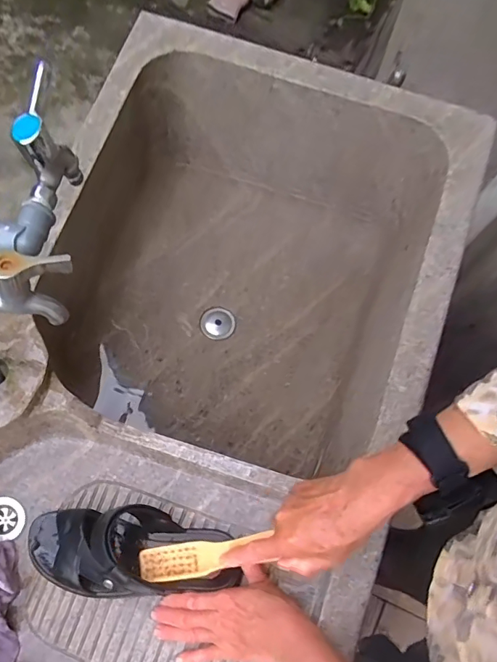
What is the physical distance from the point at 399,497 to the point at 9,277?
36.7cm

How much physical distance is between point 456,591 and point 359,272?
0.68 metres

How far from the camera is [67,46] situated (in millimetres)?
2364

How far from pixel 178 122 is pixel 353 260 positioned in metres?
0.41

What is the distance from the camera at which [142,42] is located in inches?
32.19

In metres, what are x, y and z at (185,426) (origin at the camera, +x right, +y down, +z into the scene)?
(-0.108, 0.164, 0.760)

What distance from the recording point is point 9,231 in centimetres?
40.3

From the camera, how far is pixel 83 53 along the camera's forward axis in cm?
237.1

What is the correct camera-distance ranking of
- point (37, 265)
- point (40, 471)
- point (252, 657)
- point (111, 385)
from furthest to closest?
point (111, 385)
point (40, 471)
point (252, 657)
point (37, 265)

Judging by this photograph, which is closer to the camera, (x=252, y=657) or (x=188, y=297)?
(x=252, y=657)

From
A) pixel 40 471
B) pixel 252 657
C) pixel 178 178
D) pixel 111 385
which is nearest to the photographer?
pixel 252 657

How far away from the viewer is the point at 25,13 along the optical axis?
7.913ft

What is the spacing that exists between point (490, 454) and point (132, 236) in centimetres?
65.6

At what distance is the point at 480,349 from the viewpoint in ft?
3.72

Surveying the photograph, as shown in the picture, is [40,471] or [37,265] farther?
[40,471]

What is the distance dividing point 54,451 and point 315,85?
0.66 metres

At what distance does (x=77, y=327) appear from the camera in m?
0.76

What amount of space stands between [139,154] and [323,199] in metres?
0.34

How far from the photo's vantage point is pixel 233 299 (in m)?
0.88

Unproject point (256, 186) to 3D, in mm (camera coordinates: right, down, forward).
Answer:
(-2, -247, 986)

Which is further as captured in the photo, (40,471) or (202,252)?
(202,252)

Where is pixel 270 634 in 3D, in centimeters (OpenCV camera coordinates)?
(2.6, 31.2, 42.7)

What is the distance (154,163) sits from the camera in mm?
939
